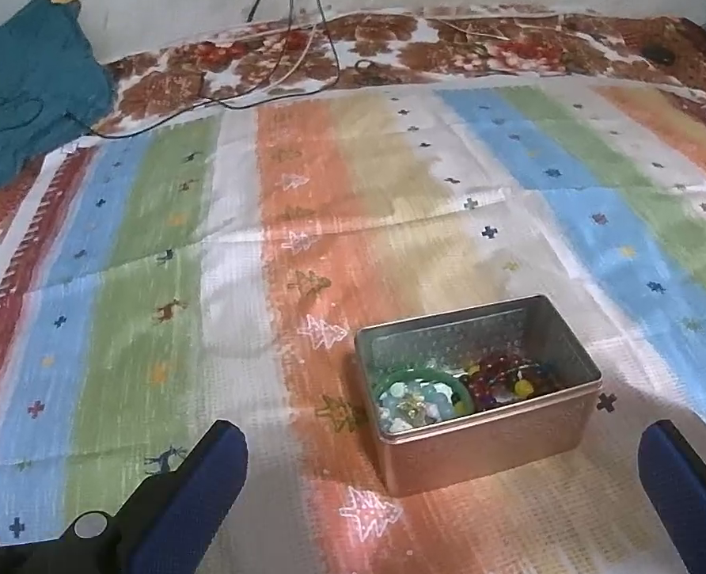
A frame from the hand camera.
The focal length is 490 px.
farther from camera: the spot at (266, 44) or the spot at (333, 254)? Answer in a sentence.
I think the spot at (266, 44).
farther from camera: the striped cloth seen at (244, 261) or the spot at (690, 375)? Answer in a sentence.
I think the striped cloth seen at (244, 261).
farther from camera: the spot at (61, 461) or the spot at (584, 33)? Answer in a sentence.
I think the spot at (584, 33).
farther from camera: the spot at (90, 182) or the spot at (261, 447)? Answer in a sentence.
I think the spot at (90, 182).
